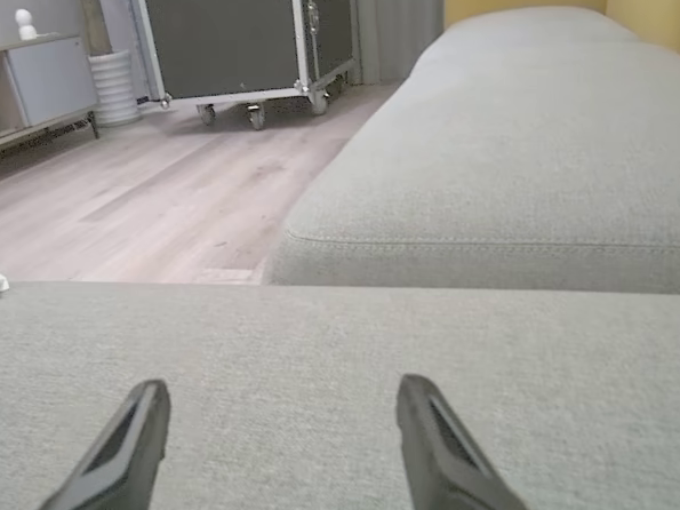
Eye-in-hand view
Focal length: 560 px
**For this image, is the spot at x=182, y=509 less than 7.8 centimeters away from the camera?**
No

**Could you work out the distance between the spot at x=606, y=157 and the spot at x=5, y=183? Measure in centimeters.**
I'd say 238.5 centimeters.

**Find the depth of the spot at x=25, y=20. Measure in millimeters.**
Roughly 2695 millimeters.

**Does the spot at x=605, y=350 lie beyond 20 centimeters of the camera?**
Yes

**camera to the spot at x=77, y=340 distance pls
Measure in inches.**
Somewhere near 11.5 inches.

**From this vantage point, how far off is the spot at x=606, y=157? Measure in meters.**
Around 0.567 meters.

